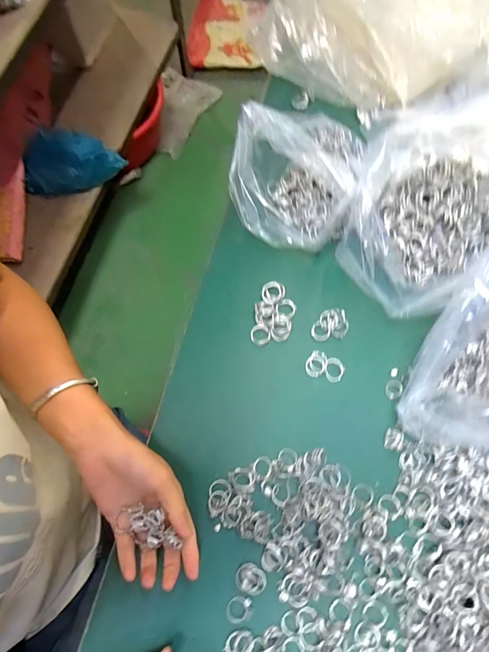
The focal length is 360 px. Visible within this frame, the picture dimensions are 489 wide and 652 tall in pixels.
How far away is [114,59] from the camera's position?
4.487 ft

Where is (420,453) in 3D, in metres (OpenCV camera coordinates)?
(0.183, 0.136, 0.355)

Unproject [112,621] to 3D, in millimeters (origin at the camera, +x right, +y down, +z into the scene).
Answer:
(-124, 279, 291)

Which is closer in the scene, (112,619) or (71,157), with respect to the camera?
(112,619)

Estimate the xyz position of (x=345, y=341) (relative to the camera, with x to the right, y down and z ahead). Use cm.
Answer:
(11.6, 2.4, 41.8)

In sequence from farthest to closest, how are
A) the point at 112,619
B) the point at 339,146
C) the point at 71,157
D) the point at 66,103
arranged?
1. the point at 66,103
2. the point at 71,157
3. the point at 339,146
4. the point at 112,619

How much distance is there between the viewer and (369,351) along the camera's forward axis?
0.415 metres

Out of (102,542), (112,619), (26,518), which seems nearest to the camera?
(26,518)

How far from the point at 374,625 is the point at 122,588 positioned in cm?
24.2

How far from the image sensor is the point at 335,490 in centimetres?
33.9

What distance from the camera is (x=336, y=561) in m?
0.306

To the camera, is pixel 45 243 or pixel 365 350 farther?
pixel 45 243

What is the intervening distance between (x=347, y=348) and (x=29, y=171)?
1.088 meters

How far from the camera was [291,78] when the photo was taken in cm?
57.3

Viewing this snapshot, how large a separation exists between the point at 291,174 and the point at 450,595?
485 mm

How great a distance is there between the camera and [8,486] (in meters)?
0.212

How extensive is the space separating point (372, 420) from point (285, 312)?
0.156 meters

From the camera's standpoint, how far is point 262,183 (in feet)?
1.619

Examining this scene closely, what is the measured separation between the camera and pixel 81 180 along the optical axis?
3.705 ft

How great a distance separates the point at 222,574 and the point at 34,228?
112.5cm

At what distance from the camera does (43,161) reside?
1081 mm

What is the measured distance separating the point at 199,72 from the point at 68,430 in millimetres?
1703

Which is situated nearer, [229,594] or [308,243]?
[229,594]
